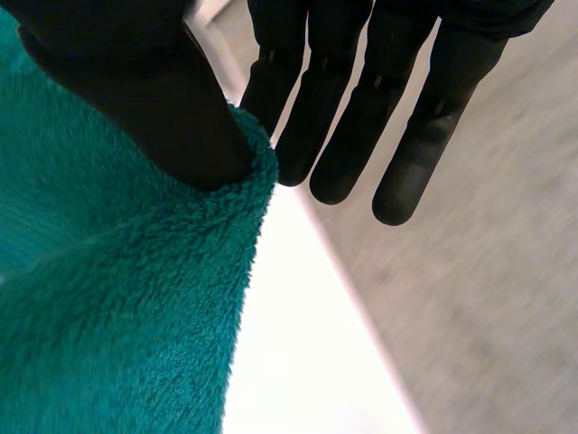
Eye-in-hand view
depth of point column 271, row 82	13 centimeters.
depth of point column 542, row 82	60 centimeters.
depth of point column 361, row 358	58 centimeters.
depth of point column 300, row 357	42 centimeters.
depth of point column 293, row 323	45 centimeters.
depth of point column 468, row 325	62 centimeters.
